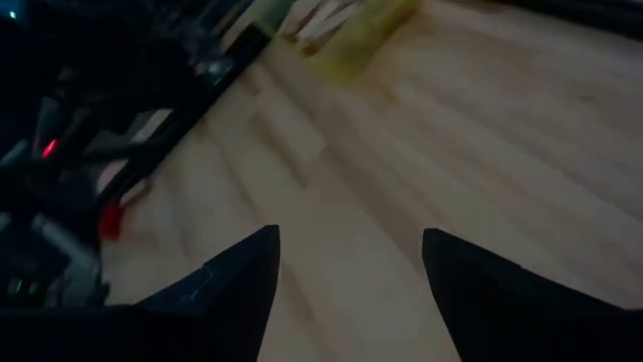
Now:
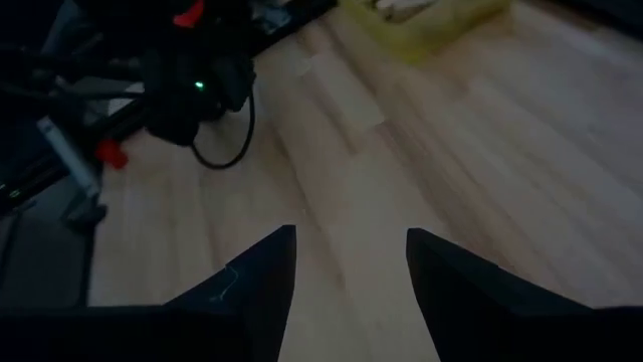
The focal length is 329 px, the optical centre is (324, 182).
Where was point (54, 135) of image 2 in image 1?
[49, 229]
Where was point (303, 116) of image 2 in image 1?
[258, 157]
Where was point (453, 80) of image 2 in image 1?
[381, 92]
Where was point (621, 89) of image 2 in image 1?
[528, 67]
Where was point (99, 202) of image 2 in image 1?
[103, 280]
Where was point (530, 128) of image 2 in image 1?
[454, 124]
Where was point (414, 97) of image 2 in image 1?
[349, 116]
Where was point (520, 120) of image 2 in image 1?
[444, 118]
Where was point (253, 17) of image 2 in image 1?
[197, 74]
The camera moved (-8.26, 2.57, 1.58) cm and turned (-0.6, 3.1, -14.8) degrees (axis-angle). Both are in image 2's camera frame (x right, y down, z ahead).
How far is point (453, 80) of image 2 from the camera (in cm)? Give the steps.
Same point in image 1: (381, 92)
Lens distortion: small
Without the rotation = (381, 92) rotated by (0.6, -3.1, 14.8) degrees = (384, 104)
Disparity in x = 384 - 453 = -69 px
Pixels from centre = 384 - 324 = 60 px
Depth = (focal length * move right - pixels from centre * move ahead) / disparity = (329 * (-8.26) - 60 * 1.58) / (-69) = (-2717.54 - 94.8) / (-69) = -2812.34 / (-69) = 40.8 cm
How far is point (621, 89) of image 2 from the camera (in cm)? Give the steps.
Same point in image 1: (528, 67)
Lens distortion: small
Without the rotation = (528, 67) rotated by (0.6, -3.1, 14.8) degrees = (527, 119)
Disparity in x = 527 - 621 = -94 px
Pixels from centre = 527 - 324 = 203 px
Depth = (focal length * move right - pixels from centre * move ahead) / disparity = (329 * (-8.26) - 203 * 1.58) / (-94) = (-2717.54 - 320.74) / (-94) = -3038.28 / (-94) = 32.3 cm
